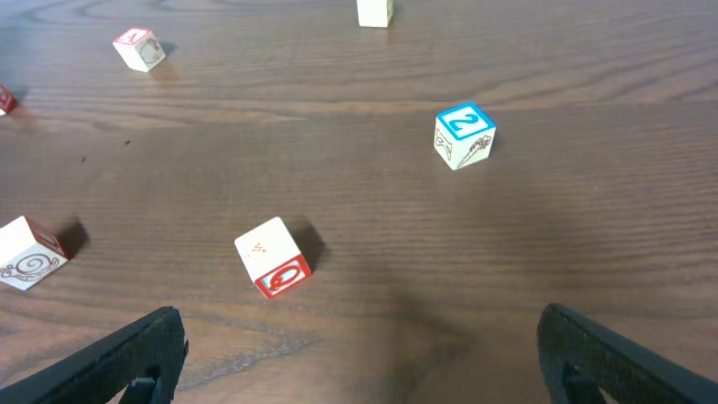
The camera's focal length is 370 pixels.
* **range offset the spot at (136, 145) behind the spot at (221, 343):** 4 in
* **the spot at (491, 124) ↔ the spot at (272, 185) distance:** 6 in
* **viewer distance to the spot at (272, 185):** 11 in
